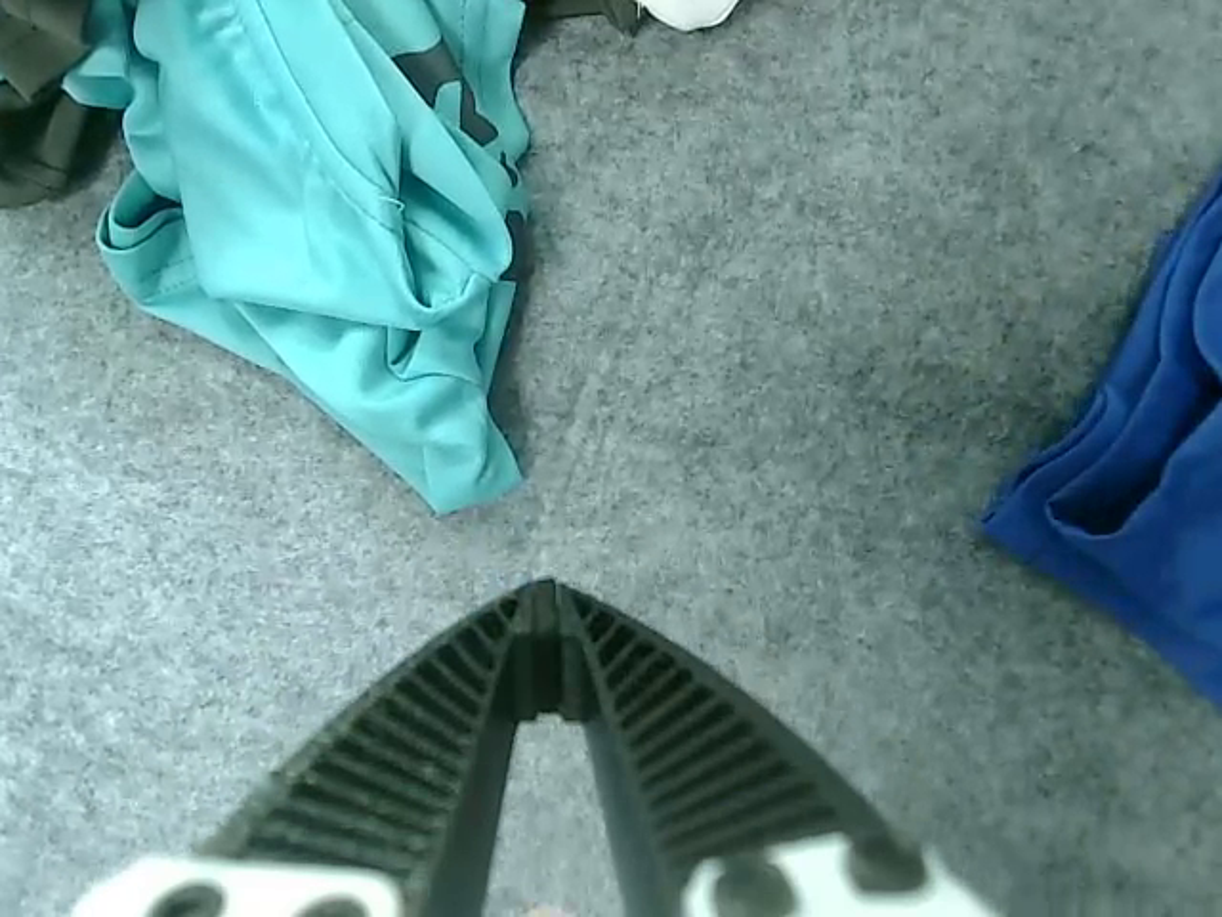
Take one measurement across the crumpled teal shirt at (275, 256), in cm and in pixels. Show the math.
True span ≈ 12.2 cm
Opposite edges: (104, 256), (518, 256)
Span in the image = 518 - 104 = 414 px
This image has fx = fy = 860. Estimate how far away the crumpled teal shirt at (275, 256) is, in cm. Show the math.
Depth = focal length · true span / span in the image = 860 · 12.2 / 414 = 25.3 cm
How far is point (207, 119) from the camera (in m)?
0.232
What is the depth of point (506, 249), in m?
0.236
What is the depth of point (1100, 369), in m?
0.265
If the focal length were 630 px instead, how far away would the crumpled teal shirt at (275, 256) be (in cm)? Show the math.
Depth = focal length · true span / span in the image = 630 · 12.2 / 414 = 18.6 cm
